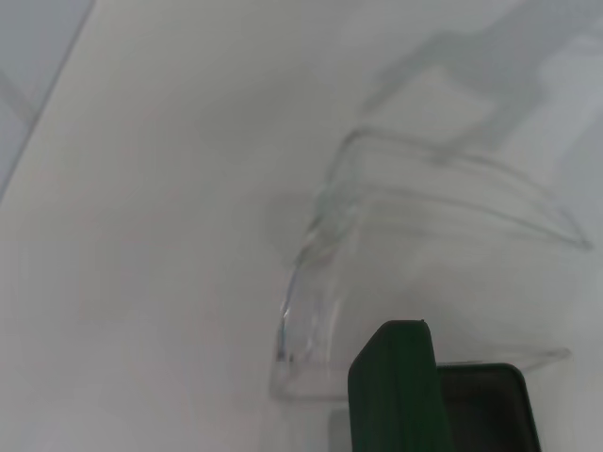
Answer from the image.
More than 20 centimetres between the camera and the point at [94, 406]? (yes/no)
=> Yes.
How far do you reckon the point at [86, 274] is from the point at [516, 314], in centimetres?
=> 28 centimetres.
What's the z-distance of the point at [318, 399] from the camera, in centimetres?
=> 31 centimetres.
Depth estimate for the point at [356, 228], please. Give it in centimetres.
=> 36 centimetres.
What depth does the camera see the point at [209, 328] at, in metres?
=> 0.35 metres.
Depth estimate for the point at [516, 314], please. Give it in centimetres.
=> 31 centimetres.
